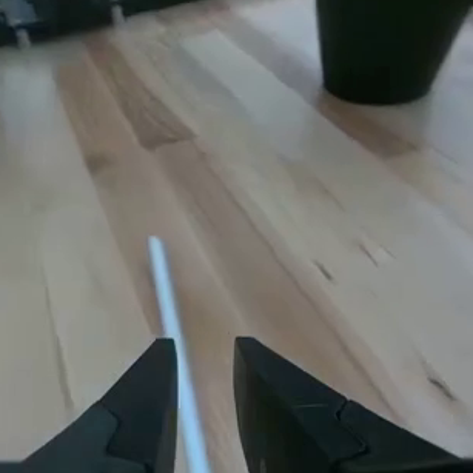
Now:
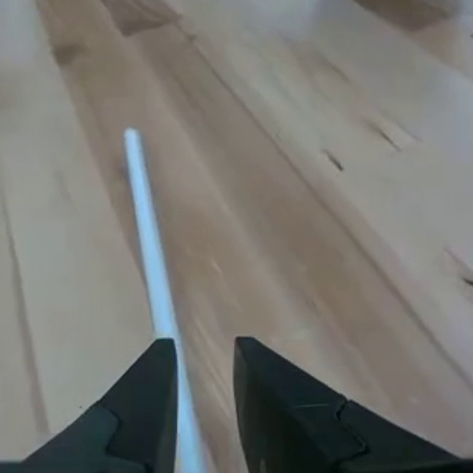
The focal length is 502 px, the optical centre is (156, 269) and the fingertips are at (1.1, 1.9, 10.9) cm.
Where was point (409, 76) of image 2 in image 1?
[385, 199]
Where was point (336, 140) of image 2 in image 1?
[326, 253]
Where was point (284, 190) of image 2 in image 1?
[283, 296]
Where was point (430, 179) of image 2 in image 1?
[403, 291]
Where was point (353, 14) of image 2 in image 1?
[339, 142]
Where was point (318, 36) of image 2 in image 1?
[310, 158]
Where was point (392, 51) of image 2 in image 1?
[371, 176]
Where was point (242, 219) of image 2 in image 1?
[249, 321]
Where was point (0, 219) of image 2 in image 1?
[45, 312]
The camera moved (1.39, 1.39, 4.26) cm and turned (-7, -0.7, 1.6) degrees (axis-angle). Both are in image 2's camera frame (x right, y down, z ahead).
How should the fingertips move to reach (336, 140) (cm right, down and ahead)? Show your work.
In image 1: (326, 253)
Lens distortion: small
With the camera's turn undone = (326, 253) rotated by (7, 0.7, -1.6) degrees = (334, 186)
Shift in y = 186 - 140 = 46 px
Pixels from centre = 186 - 269 = -83 px
Depth = (focal length · move down - pixels from centre · move ahead) / shift = (502 · 1.39 - (-83) · 4.26) / 46 = (697.78 - (-353.58)) / 46 = 1051.36 / 46 = 22.9 cm
Right of the camera = (x - centre x) · depth / focal length = (336 - 156) · 22.9 / 502 = 8.2 cm
Down from the camera = (y - centre y) · depth / focal length = (140 - 269) · 22.9 / 502 = -5.9 cm
Offset = (right, down, depth) - fingertips = (8.2, -5.9, 22.9) - (1.1, 1.9, 10.9) = (7.1, -7.8, 12.0) cm
Is that point where the fingertips would close? no
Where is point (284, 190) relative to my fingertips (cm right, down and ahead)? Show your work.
In image 1: (283, 296)
Lens distortion: small
With the camera's turn undone = (283, 296) rotated by (7, 0.7, -1.6) degrees = (290, 231)
Shift in y = 231 - 190 = 41 px
Pixels from centre = 231 - 269 = -38 px
Depth = (focal length · move down - pixels from centre · move ahead) / shift = (502 · 1.39 - (-38) · 4.26) / 41 = (697.78 - (-161.88)) / 41 = 859.66 / 41 = 21.0 cm
Right of the camera = (x - centre x) · depth / focal length = (284 - 156) · 21.0 / 502 = 5.4 cm
Down from the camera = (y - centre y) · depth / focal length = (190 - 269) · 21.0 / 502 = -3.3 cm
Offset = (right, down, depth) - fingertips = (5.4, -3.3, 21.0) - (1.1, 1.9, 10.9) = (4.3, -5.2, 10.1) cm
Is that point where the fingertips would close? no
